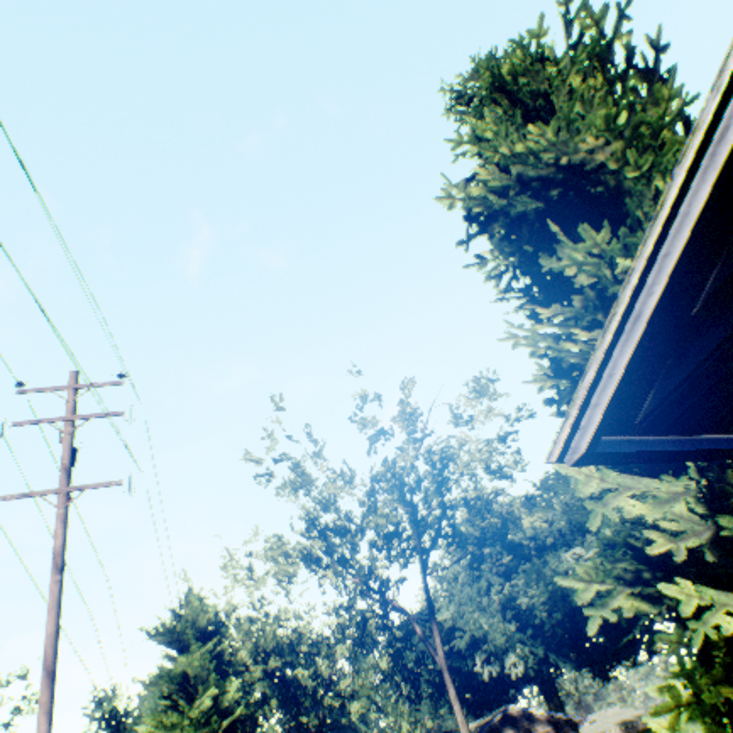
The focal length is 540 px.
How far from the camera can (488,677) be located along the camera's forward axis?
42.7 m

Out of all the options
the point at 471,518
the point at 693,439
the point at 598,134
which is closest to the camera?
the point at 693,439

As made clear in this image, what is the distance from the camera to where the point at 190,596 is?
3044 centimetres

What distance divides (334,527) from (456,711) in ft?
39.0

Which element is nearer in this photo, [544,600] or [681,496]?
[681,496]

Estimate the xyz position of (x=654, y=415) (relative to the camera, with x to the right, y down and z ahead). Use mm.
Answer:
(2096, 378, 3869)

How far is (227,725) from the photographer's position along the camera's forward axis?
25.8 m

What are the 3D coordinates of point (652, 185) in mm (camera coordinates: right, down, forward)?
(5413, -3322, 10590)

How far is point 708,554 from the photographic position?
7.39 meters

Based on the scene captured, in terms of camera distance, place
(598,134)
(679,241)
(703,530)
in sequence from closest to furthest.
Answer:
(679,241) → (703,530) → (598,134)

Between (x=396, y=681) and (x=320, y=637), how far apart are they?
9.79m

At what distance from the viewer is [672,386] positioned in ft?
12.2

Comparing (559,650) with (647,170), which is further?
(559,650)

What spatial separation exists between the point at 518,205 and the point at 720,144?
10610 millimetres

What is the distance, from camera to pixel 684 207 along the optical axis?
3.19m

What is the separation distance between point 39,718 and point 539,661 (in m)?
44.6

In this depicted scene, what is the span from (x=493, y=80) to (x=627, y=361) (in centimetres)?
1342

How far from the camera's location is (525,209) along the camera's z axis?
13.2m

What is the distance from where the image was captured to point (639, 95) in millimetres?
12911

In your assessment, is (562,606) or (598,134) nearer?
(598,134)

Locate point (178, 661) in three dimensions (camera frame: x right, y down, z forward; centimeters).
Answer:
(-1021, 1616, 2798)

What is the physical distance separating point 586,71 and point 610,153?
16.5ft

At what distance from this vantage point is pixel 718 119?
9.95 feet
